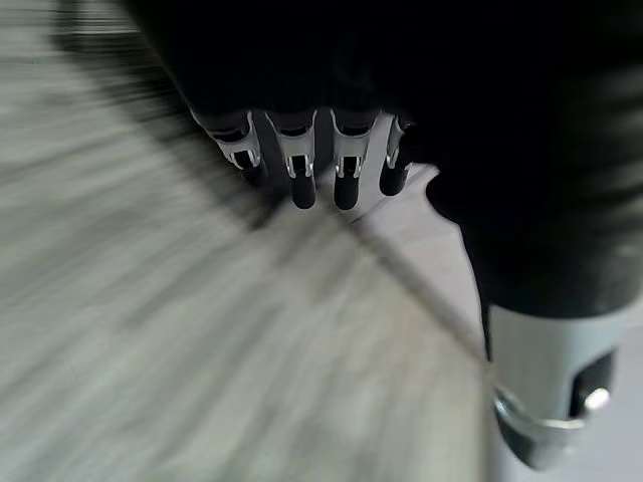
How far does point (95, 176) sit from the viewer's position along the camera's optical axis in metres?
0.673

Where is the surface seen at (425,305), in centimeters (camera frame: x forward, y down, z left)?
(123.5, 18.4, -37.8)

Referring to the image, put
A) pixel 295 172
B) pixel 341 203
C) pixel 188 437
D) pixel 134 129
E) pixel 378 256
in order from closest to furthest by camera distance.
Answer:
pixel 295 172 → pixel 341 203 → pixel 188 437 → pixel 134 129 → pixel 378 256

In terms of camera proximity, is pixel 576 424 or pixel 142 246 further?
pixel 142 246

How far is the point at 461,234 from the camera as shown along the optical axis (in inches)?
2.85

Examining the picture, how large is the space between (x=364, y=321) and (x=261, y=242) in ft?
1.420

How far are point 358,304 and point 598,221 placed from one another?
3.369 ft

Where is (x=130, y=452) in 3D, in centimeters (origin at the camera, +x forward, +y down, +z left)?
(51.4, 31.7, 32.7)

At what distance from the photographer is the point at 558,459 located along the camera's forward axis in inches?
3.40

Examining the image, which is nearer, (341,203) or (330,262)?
(341,203)

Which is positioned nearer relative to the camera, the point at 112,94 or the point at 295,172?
the point at 295,172

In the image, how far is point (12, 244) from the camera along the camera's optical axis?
1.746 feet

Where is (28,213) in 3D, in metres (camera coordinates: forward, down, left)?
(0.568, -0.083, 0.547)

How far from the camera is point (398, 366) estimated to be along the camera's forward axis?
1074 mm

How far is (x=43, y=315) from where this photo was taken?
51.8 centimetres

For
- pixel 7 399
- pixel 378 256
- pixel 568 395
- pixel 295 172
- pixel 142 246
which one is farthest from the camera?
pixel 378 256

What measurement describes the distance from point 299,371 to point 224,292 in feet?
0.896

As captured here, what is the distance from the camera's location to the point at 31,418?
45.6 centimetres

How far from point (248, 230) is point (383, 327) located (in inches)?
22.61

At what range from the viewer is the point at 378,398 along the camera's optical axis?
0.942m

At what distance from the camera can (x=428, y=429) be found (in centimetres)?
103.3

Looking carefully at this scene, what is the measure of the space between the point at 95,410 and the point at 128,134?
2.054 ft

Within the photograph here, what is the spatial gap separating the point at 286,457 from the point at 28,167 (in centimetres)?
78.1
